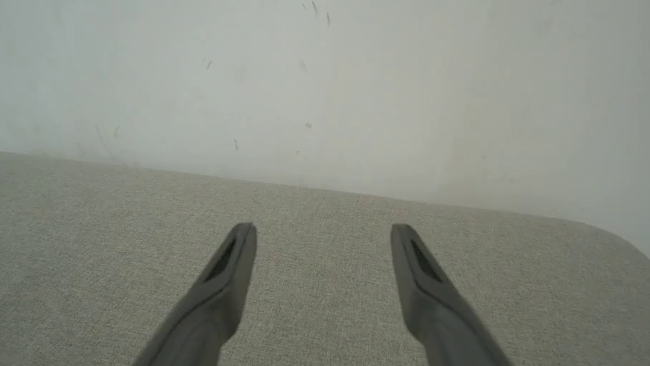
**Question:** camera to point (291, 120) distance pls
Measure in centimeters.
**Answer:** roughly 54.9 centimeters

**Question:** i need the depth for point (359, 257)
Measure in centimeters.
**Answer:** roughly 33.5 centimeters

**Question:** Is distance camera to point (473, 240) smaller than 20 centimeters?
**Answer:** no

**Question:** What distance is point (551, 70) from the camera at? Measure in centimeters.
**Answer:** roughly 44.5 centimeters

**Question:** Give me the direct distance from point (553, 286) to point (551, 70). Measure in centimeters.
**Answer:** roughly 27.7 centimeters

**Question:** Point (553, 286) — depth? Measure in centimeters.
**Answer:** roughly 32.3 centimeters

